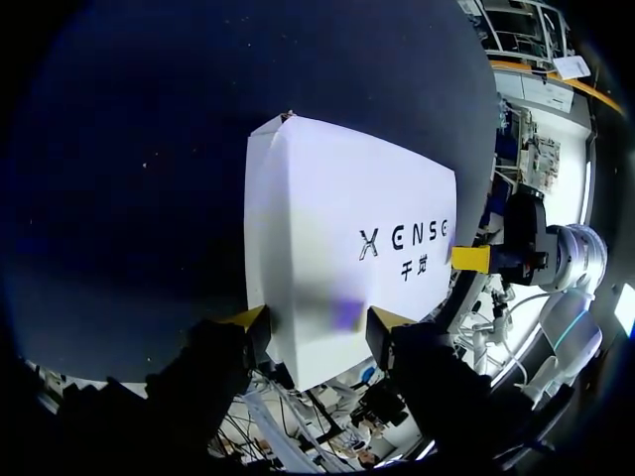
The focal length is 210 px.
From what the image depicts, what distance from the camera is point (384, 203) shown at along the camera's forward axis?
0.121 metres

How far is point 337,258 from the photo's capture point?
105 millimetres

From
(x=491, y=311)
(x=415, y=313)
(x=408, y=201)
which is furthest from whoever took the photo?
(x=491, y=311)

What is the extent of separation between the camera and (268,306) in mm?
110

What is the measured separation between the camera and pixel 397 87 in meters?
0.147

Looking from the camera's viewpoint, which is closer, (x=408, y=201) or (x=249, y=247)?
(x=249, y=247)

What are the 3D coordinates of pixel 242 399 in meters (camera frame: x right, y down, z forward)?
(-0.362, 0.788, 0.709)

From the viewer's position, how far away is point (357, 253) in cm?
11.3

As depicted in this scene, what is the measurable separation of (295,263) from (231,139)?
0.241 feet

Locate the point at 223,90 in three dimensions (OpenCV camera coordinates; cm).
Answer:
(-5.0, -7.5, 8.4)

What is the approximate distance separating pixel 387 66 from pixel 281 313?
0.206 meters

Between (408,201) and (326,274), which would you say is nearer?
(326,274)

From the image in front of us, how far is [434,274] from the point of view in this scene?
18.6 centimetres

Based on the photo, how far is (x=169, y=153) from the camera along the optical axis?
0.081 m

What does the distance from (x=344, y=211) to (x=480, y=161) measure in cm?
46.1

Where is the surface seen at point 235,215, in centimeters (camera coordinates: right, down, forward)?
(-4.8, -1.0, 11.5)

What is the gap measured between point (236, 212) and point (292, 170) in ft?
0.161

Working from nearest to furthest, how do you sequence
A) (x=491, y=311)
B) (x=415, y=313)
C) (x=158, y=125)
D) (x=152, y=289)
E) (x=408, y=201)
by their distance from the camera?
(x=158, y=125) < (x=152, y=289) < (x=408, y=201) < (x=415, y=313) < (x=491, y=311)

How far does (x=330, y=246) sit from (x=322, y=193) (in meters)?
0.026

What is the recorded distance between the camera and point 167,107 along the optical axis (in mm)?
70

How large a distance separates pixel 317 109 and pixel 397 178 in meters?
0.068

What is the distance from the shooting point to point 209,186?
100 millimetres
